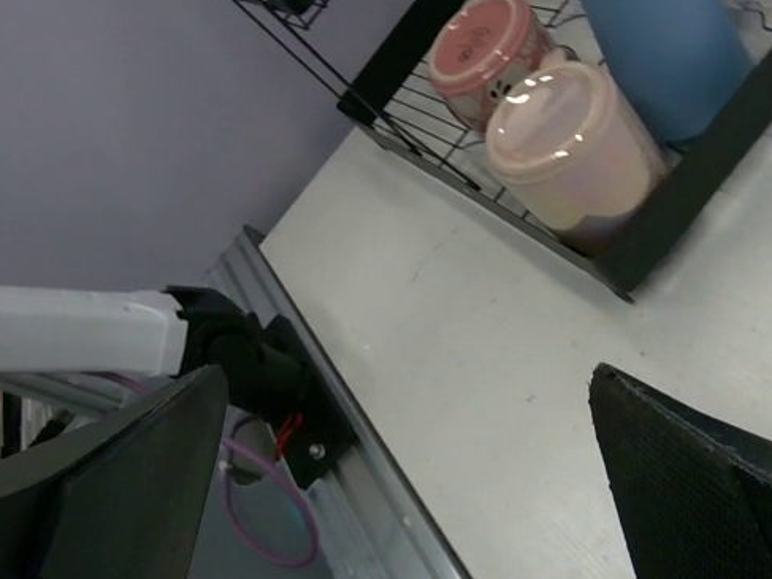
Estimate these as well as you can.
Q: If the blue cup located at (677, 59)'s image x-coordinate (increasing rightward) were mistakenly reported using the pink cup located at (495, 43)'s, would the value be too large or too small?
A: Too small.
Q: Which direction, left or right, in the image should the blue cup located at (677, 59) be carried to place it onto the pink cup located at (495, 43)?
A: Left.
